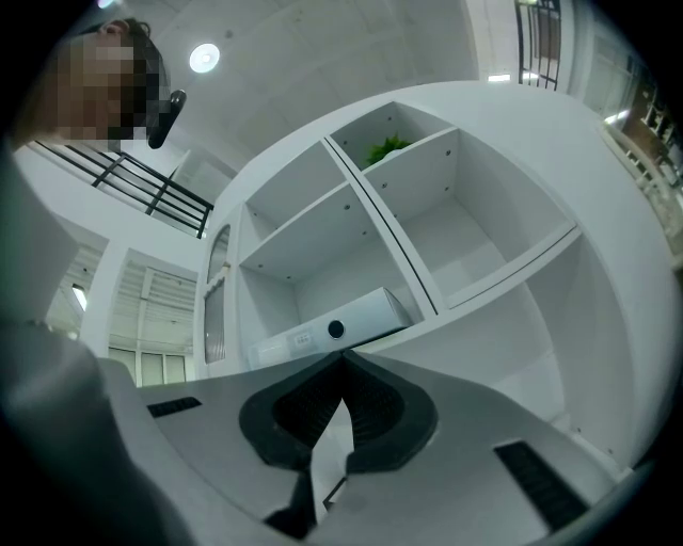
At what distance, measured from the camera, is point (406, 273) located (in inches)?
8.37

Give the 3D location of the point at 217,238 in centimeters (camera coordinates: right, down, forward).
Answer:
(-53.5, -14.5, 57.3)

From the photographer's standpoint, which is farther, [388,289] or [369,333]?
[388,289]

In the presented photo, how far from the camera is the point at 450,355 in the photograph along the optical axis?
12.82 inches

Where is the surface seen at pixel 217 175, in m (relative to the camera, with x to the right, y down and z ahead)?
(-2.402, -1.846, 2.319)

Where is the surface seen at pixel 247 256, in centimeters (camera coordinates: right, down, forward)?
(-27.2, -4.5, 41.3)

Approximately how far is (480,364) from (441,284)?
8.82 inches

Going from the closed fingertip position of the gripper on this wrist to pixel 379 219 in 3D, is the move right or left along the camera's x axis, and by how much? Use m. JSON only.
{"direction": "right", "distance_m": 0.066}

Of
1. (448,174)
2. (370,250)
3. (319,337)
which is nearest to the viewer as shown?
(319,337)

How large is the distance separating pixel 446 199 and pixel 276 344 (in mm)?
589

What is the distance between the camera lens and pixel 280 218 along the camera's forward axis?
66.8cm

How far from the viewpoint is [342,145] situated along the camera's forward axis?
1.536ft

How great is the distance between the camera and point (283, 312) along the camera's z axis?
19.77 inches

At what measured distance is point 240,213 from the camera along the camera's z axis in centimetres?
51.5

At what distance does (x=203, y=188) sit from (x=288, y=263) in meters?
3.64

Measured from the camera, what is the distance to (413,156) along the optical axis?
0.28m

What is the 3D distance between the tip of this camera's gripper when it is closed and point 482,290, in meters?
0.18

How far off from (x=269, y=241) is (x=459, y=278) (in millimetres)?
498

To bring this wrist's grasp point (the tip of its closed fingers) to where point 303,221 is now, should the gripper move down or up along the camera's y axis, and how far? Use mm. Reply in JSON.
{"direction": "up", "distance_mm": 176}

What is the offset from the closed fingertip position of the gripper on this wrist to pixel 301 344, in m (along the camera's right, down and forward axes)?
(-0.061, 0.064, 0.135)

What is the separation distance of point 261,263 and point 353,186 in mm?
339

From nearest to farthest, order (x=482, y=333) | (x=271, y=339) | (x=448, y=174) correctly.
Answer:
(x=271, y=339) < (x=482, y=333) < (x=448, y=174)

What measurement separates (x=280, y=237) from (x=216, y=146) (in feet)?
11.15

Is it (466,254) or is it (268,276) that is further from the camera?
(268,276)

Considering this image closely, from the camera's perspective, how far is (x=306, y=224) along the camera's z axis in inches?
15.03

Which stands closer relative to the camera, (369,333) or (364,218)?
(369,333)

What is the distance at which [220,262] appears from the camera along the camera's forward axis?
0.49 m
